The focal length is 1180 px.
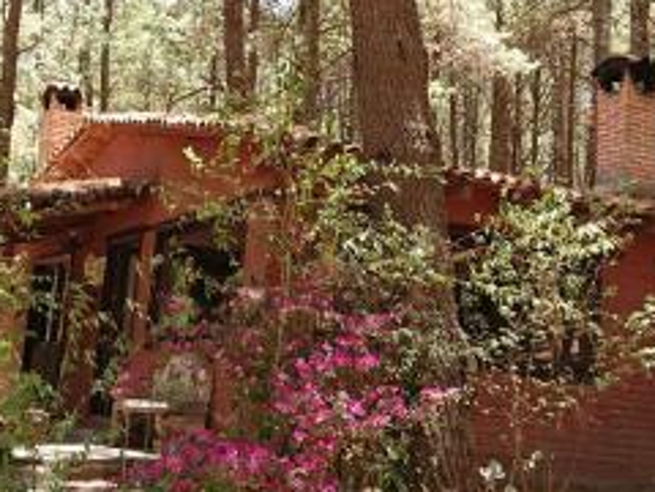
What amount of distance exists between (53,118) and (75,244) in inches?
89.4

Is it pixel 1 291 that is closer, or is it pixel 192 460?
pixel 192 460

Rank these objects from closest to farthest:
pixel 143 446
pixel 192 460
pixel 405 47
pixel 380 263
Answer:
pixel 192 460, pixel 380 263, pixel 405 47, pixel 143 446

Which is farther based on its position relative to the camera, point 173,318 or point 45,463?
point 45,463

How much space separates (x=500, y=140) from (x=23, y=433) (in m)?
21.6

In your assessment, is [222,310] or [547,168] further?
[547,168]

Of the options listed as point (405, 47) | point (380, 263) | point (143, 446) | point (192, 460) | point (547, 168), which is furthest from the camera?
point (547, 168)

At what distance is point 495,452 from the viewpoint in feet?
39.7

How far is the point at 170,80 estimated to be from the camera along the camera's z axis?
31.5 meters

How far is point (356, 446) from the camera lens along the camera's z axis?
6.37m

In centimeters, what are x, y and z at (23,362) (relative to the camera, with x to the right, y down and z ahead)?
(-434, 165, 1681)

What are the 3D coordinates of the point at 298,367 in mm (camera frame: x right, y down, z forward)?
(-148, 611, 6020)

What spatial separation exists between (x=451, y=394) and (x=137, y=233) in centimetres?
789

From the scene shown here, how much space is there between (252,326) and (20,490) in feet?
6.88

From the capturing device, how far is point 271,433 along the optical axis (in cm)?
633

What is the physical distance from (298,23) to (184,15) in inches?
199

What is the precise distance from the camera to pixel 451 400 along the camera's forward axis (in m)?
7.06

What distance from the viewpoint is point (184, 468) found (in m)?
5.96

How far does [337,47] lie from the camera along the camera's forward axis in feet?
85.5

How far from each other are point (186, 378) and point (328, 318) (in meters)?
4.52

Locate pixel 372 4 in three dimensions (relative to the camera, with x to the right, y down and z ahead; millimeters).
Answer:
(320, -1728, 8373)

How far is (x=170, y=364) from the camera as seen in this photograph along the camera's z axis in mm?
11184

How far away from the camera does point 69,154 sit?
15.4 metres
